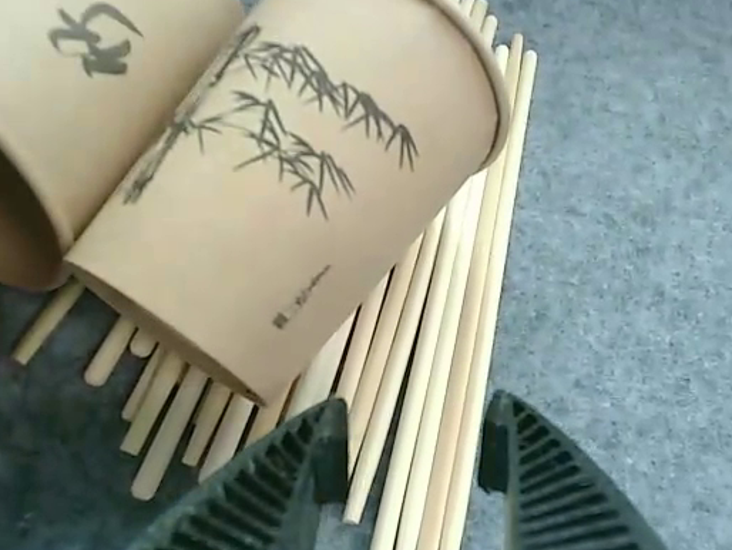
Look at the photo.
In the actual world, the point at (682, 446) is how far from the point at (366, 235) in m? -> around 0.115 metres
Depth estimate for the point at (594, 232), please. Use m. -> around 0.204 metres
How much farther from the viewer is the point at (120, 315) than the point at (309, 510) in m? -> around 0.058 metres
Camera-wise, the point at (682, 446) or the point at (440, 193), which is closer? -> the point at (440, 193)
